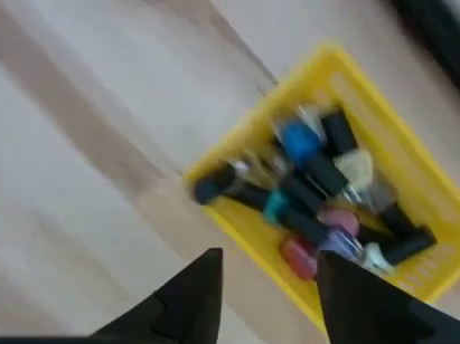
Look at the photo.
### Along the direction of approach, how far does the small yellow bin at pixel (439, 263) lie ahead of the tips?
3.6 in

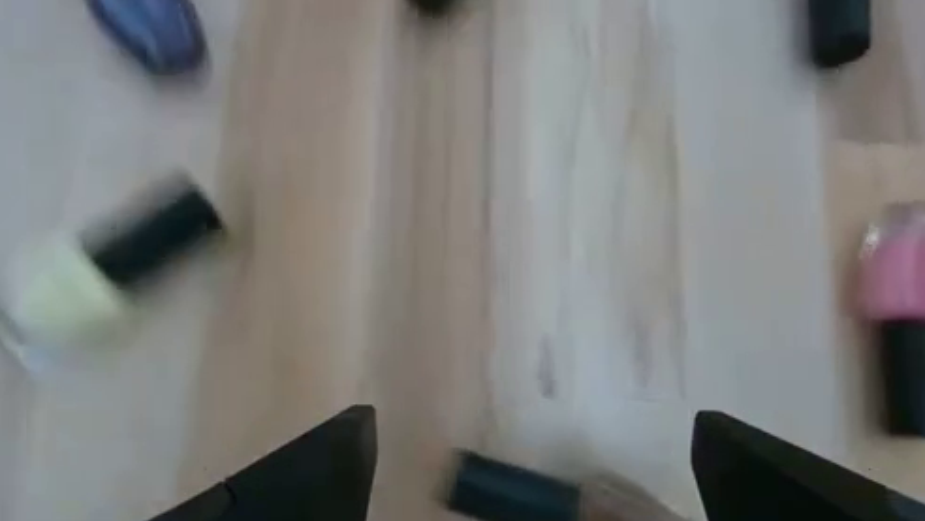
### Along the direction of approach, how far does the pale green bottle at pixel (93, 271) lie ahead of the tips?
2.0 in

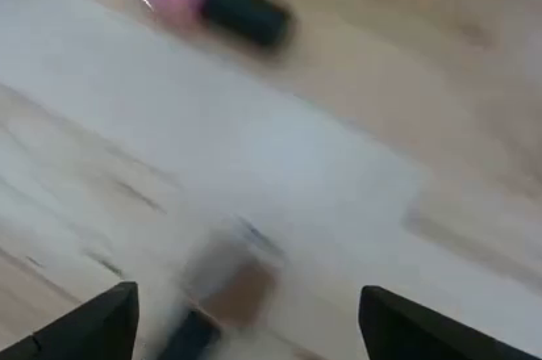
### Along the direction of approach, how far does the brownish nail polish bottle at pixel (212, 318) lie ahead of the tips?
1.1 in

